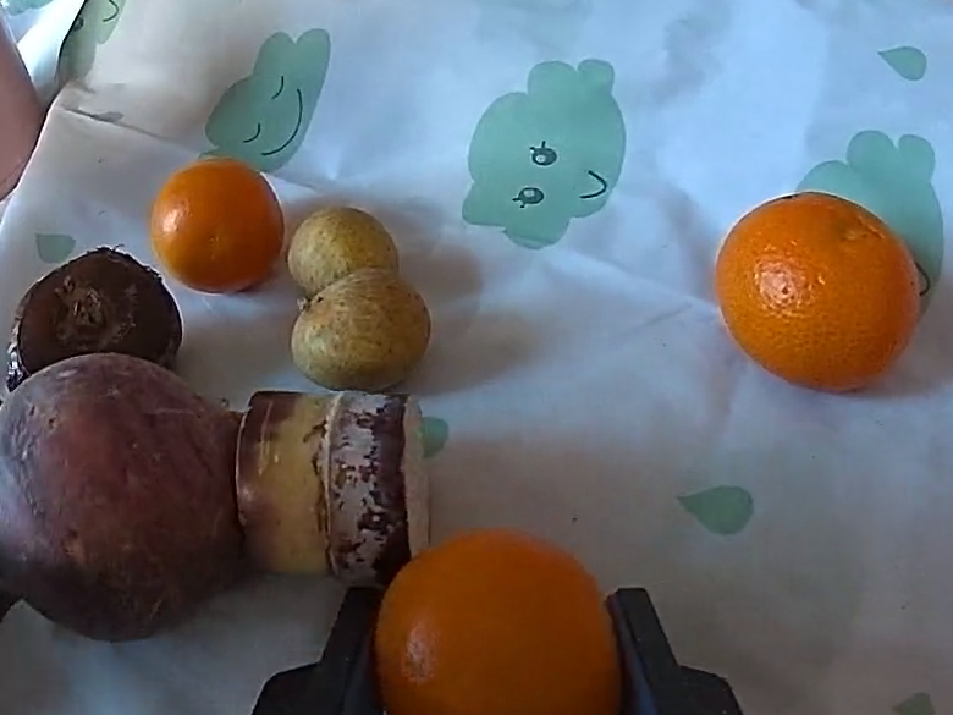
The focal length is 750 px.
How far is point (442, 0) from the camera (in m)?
0.214
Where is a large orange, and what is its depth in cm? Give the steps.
Pixel: (491, 642)
Endpoints: (379, 685), (614, 638)
Span in the image = √((614 − 379)² + (685 − 638)²) = 240 px
Physical span ≈ 3.3 cm
Distance = focal length × physical span / span in the image = 750 × 3.3 / 240 = 10.3 cm
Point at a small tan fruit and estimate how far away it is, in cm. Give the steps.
Pixel: (362, 333)
Endpoints: (320, 294), (403, 377)
Span in the image = √((403 − 320)² + (377 − 294)²) = 117 px
Physical span ≈ 2.4 cm
Distance = focal length × physical span / span in the image = 750 × 2.4 / 117 = 15.4 cm
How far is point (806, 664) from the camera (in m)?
0.120
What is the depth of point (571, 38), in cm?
20.6
